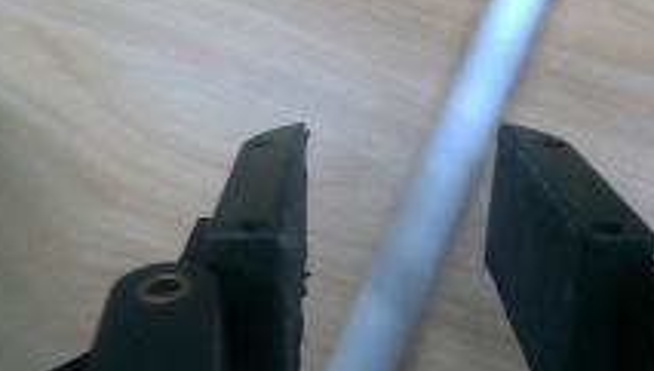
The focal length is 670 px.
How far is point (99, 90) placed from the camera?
16.8 centimetres

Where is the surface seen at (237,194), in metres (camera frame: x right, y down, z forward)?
(-0.011, 0.001, 0.085)

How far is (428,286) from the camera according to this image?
0.139 m

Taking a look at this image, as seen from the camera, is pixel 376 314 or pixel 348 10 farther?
pixel 348 10

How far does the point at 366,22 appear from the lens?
0.547 ft

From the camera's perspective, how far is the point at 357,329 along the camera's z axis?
0.133 metres

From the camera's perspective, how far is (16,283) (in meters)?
0.153

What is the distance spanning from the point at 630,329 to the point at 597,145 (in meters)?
0.083

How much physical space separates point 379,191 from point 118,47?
78mm

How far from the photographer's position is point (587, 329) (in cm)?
7.6

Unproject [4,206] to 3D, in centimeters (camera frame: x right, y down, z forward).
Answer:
(-7.6, 0.5, 15.9)

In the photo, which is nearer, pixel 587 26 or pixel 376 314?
pixel 376 314

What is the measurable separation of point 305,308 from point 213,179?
3.7 centimetres

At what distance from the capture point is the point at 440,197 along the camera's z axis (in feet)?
0.459

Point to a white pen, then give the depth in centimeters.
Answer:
[422, 231], 13.8 centimeters

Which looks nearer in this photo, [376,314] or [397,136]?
[376,314]

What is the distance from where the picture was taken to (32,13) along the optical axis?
0.584 ft
